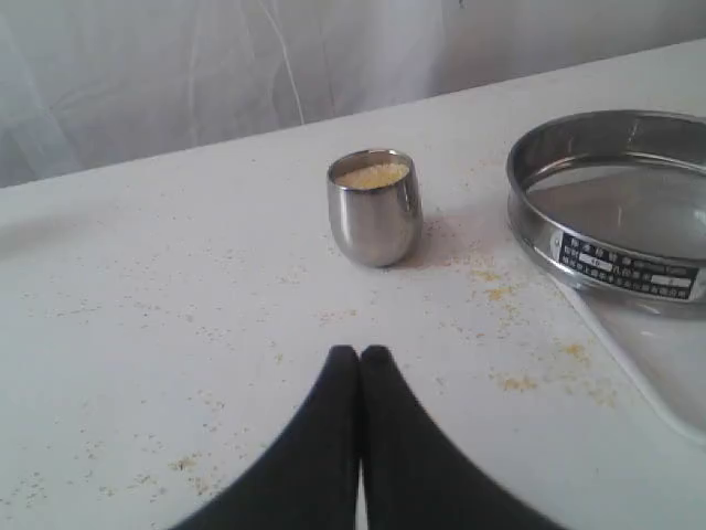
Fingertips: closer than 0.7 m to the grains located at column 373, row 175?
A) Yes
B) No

A

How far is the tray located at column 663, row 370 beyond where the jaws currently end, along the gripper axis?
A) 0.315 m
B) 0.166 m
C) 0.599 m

B

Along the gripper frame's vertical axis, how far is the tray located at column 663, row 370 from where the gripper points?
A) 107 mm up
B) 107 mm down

B

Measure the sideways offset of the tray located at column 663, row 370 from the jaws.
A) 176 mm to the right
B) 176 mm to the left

A

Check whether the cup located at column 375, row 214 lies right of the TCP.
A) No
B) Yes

B

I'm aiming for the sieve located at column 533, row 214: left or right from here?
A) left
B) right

B

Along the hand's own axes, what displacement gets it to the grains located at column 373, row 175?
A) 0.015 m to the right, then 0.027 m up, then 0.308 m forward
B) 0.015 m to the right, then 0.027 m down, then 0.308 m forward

B

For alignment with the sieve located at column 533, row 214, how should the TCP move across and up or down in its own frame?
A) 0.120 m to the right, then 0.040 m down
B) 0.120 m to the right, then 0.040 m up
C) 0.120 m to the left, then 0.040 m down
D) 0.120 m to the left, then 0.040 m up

A

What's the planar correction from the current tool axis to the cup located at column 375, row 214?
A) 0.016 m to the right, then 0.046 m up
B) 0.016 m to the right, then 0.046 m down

B

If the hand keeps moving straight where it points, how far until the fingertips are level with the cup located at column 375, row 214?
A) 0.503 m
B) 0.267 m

B

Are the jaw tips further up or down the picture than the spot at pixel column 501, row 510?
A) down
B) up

B

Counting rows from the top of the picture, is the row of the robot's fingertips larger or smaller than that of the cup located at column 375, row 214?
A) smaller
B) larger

B

